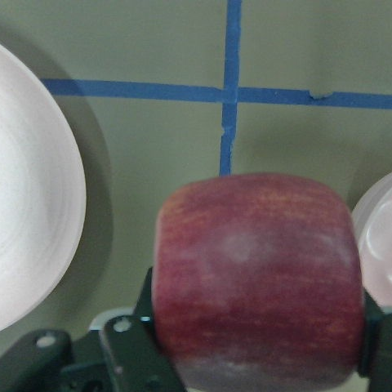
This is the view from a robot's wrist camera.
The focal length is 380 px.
Ranking point 387,379 and the apple at 258,283 by depth, the farther comes out as the apple at 258,283.
Ranking point 273,207 and point 250,159 by depth, the farther comes out as point 250,159.
Ranking point 80,291 and point 210,277 by depth, the farther comes out as point 80,291.
The camera is separated from point 212,130 by 25.1cm.
Point 387,379 lies at a distance from the apple at 258,283 of about 4.9cm.
In this image, the depth of point 199,36 is roughly 23.8cm.
The vector from point 80,291 to point 250,159 has a length of 14.8cm.
